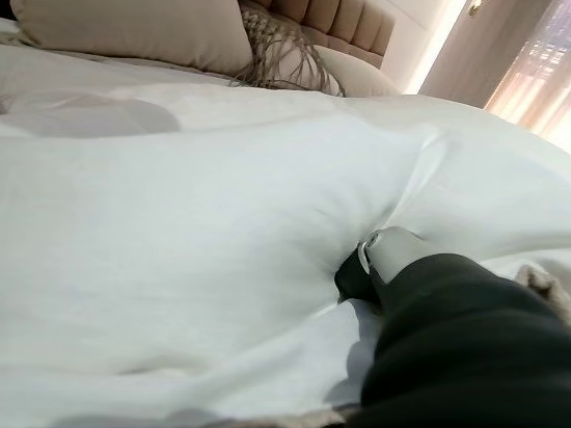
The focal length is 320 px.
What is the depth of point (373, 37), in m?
1.638
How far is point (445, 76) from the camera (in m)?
2.225
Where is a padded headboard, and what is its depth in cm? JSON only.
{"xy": [337, 19], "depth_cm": 143.3}
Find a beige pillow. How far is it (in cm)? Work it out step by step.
Position in the image: (188, 27)
Edge pixels: (22, 32), (244, 32)
Size in the image = 244 - 22 = 222 px
Actual size ≈ 52.5 cm
Distance = focal length · actual size / size in the image = 320 · 52.5 / 222 = 75.7 cm
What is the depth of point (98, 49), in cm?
65.7
